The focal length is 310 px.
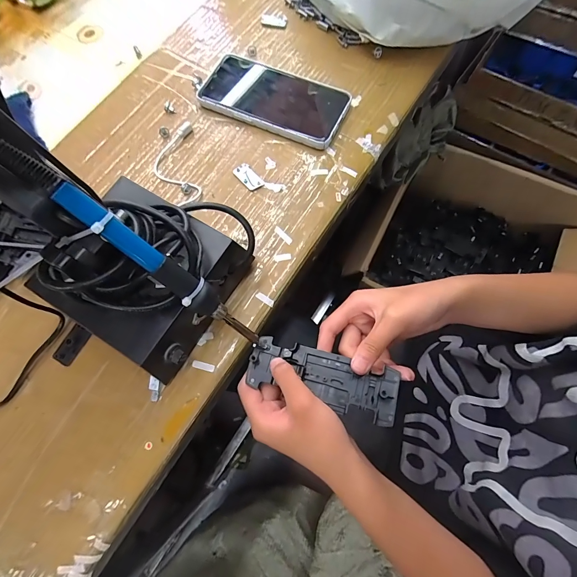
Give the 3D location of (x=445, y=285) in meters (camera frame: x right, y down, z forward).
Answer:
(0.143, -0.003, 0.284)

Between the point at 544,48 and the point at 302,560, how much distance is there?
102.7 cm

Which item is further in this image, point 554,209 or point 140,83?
point 554,209

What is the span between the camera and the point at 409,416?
1.333 feet

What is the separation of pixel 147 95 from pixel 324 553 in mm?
575

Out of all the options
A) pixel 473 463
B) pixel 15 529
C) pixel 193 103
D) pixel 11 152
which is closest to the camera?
pixel 11 152

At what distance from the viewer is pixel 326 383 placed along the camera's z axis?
0.875 feet

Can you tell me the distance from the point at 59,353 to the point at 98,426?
7.5 centimetres

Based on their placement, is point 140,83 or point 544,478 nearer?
point 544,478

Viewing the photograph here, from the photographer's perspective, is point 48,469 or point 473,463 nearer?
point 48,469

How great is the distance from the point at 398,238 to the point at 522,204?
13.10 inches

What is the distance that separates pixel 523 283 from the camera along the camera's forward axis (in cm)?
30.3

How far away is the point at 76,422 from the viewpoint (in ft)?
0.882

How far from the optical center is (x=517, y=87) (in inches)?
27.06

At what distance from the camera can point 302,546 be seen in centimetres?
46.2

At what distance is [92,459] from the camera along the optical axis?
0.852 ft

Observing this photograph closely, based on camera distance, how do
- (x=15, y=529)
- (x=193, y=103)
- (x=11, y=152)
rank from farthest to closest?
(x=193, y=103) → (x=15, y=529) → (x=11, y=152)

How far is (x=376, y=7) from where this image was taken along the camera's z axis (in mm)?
349

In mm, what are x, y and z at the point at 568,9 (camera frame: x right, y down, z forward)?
(500, -499, 558)

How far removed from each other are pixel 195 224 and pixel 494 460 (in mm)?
369

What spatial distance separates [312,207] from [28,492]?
35.0 cm

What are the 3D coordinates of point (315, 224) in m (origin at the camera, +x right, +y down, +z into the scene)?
(0.028, -0.066, 0.319)

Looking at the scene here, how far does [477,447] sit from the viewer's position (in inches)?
13.29
